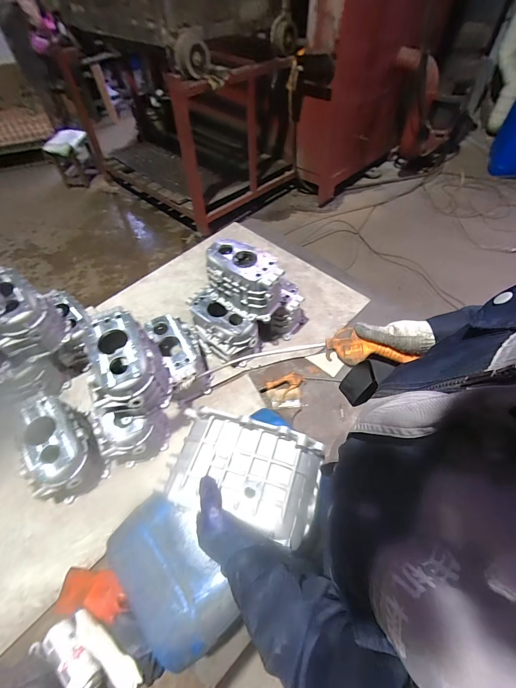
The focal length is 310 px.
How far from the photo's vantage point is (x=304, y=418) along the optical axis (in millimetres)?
954

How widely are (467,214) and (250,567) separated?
243.9 centimetres

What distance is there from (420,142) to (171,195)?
1.76 metres

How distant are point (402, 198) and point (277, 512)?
2.31 meters

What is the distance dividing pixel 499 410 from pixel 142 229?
280.5cm

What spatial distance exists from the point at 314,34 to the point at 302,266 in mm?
1110

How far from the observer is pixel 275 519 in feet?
1.51

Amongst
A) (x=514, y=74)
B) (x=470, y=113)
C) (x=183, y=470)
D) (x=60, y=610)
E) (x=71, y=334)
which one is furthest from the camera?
(x=470, y=113)

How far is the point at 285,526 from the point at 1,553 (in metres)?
0.79

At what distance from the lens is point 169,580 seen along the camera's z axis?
56.4 cm

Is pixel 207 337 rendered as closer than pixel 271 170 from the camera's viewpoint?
Yes

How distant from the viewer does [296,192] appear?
8.081 ft

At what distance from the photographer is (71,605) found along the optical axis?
27.10 inches

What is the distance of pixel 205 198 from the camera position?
266.4cm

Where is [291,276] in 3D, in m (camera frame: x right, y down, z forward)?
(0.144, -0.284, 1.309)

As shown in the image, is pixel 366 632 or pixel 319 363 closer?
pixel 366 632

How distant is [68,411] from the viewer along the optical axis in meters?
0.85

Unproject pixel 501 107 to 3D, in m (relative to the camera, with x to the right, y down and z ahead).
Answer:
(1.578, -1.529, 2.003)

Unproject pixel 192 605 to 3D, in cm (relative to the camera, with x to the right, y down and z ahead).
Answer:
(-11.4, 45.8, 54.2)

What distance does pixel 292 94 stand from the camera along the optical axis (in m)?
1.98

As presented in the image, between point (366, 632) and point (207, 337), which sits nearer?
point (366, 632)

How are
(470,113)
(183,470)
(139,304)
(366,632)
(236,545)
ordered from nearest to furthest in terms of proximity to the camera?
(366,632)
(236,545)
(183,470)
(139,304)
(470,113)

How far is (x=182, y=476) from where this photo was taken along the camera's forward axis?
1.682ft
